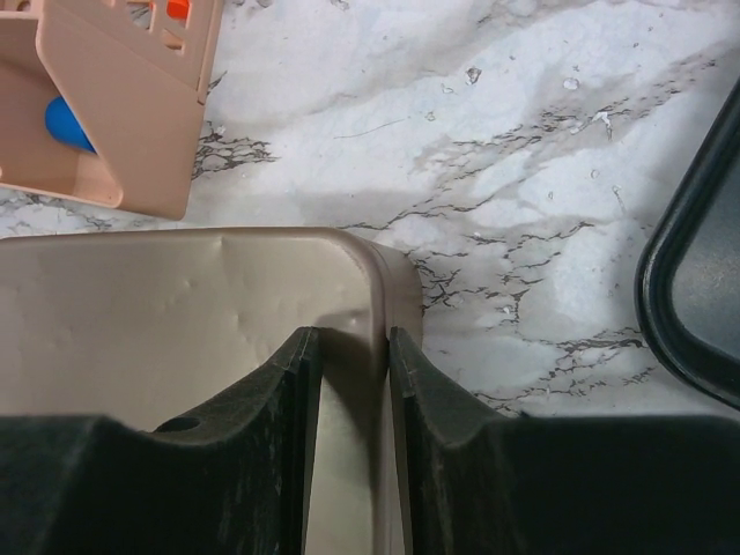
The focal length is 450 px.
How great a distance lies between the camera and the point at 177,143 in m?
0.23

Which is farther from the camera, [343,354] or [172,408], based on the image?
[172,408]

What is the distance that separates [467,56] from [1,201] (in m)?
0.30

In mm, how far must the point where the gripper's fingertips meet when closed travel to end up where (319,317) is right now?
14

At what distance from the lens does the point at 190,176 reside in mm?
243

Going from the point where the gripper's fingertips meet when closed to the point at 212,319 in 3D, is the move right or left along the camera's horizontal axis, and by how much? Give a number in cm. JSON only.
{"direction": "left", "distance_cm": 5.2}

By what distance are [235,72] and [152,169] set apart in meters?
0.07

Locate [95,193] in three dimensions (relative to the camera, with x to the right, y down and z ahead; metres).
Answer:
(-0.163, -0.051, 0.263)

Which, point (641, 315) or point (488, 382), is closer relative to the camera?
point (641, 315)

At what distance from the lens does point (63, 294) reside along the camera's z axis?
181 mm

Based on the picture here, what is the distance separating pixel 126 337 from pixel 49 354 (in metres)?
0.04

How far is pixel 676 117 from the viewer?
0.579 feet

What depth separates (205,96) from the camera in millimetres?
242

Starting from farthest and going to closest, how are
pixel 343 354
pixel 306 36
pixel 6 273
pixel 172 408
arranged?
1. pixel 306 36
2. pixel 6 273
3. pixel 172 408
4. pixel 343 354

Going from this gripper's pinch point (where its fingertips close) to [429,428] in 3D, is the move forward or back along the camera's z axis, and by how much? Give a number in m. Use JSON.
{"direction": "back", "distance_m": 0.081}

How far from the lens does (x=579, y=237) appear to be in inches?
7.32

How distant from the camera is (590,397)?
18.3cm

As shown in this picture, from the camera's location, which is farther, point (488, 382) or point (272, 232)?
point (488, 382)

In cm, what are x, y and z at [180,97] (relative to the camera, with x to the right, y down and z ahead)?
(-9.7, -9.3, 22.7)

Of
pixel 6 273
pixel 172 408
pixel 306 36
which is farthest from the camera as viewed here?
pixel 306 36

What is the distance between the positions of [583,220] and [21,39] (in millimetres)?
243

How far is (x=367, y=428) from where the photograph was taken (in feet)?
0.48

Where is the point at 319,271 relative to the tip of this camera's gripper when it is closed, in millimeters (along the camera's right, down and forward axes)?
(-12, -23, -1)

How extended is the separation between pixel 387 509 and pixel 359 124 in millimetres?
165

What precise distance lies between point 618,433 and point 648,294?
0.15 m

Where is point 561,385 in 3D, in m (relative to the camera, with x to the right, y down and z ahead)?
(0.078, 0.043, 0.187)

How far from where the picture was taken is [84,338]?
0.587 ft
